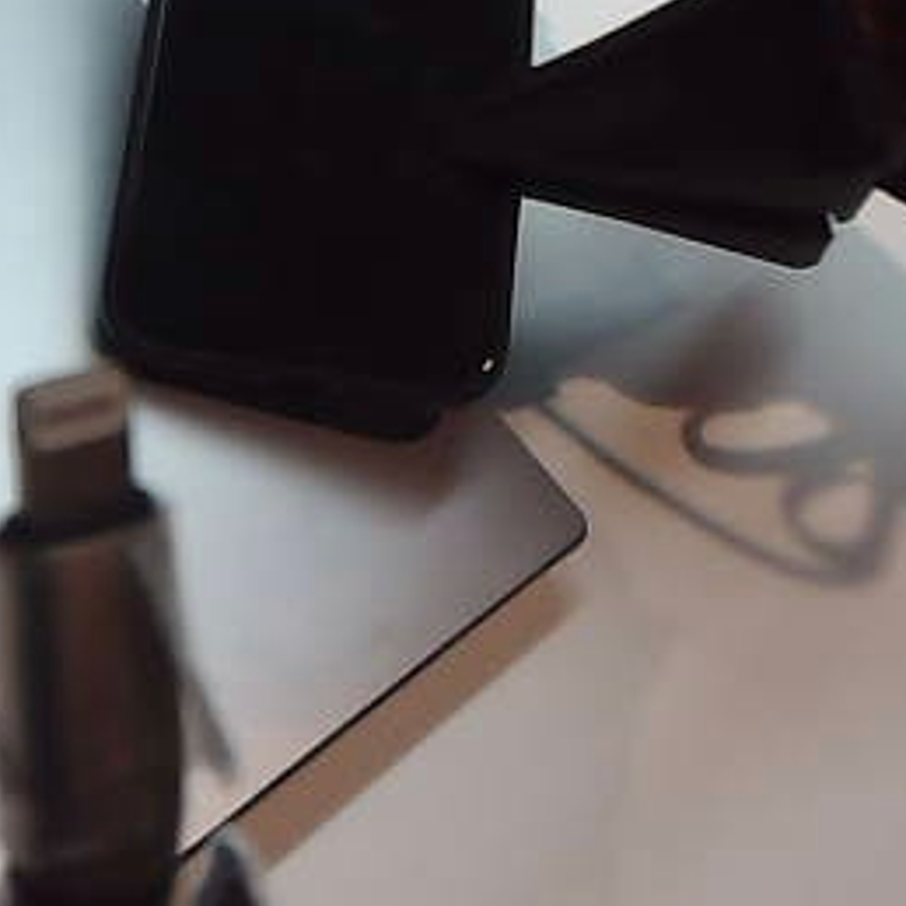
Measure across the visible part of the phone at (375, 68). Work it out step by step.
Real size ≈ 7.7 cm
Endpoints: (140, 32), (503, 88)
Size in pixels = √((503 − 140)² + (88 − 32)²) = 367 px
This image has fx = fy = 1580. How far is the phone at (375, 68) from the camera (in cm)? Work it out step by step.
Distance = focal length × real size / size in pixels = 1580 × 7.7 / 367 = 33.1 cm
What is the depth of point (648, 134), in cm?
31.4
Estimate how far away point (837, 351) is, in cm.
41.7
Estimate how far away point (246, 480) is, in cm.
30.4
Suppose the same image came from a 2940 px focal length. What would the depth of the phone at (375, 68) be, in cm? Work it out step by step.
Distance = focal length × real size / size in pixels = 2940 × 7.7 / 367 = 61.7 cm
